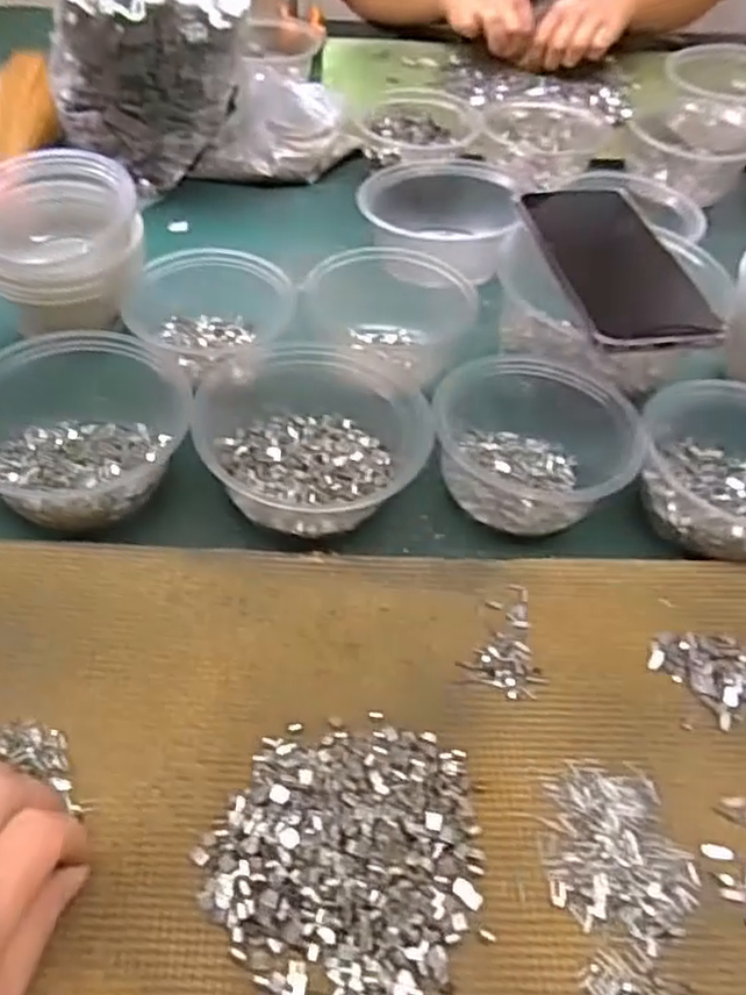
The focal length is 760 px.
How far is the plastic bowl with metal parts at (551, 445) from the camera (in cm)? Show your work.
Edge pixels: (437, 445), (644, 445)
Real span ≈ 12.2 cm
Span in pixels = 644 − 437 = 207 px
Depth = focal length × real span ÷ span in pixels = 760 × 12.2 ÷ 207 = 44.8 cm
